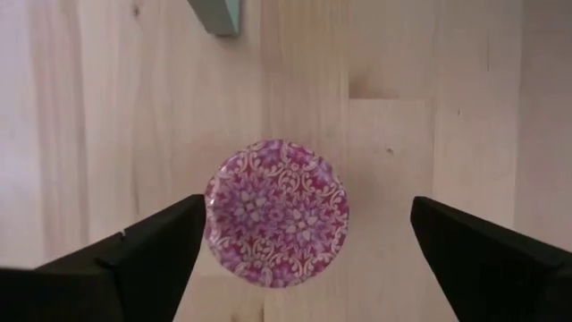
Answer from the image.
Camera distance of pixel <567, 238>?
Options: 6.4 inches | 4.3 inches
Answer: 6.4 inches
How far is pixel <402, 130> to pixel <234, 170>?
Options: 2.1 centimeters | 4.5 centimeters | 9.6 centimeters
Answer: 9.6 centimeters
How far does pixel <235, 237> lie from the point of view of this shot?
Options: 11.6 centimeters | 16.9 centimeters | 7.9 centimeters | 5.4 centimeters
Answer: 11.6 centimeters
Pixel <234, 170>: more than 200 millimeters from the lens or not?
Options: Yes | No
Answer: No
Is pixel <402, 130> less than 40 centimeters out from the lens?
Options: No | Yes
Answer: Yes
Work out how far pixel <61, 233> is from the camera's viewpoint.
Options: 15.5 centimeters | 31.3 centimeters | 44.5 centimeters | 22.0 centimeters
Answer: 15.5 centimeters
